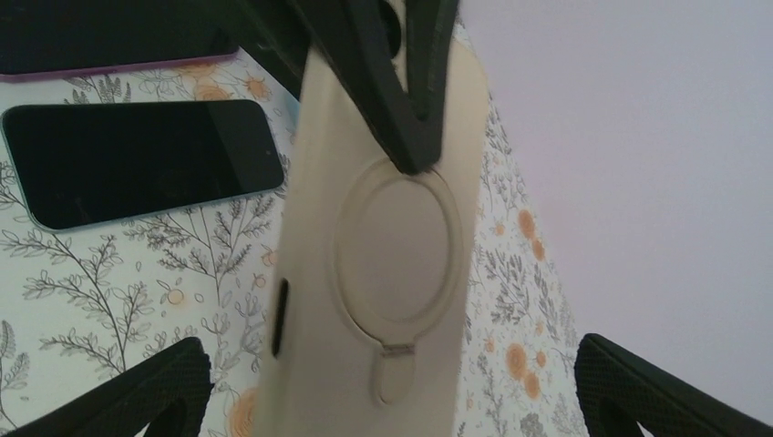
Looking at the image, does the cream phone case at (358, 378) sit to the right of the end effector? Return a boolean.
false
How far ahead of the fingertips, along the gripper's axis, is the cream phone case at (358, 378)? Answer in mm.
8mm or so.
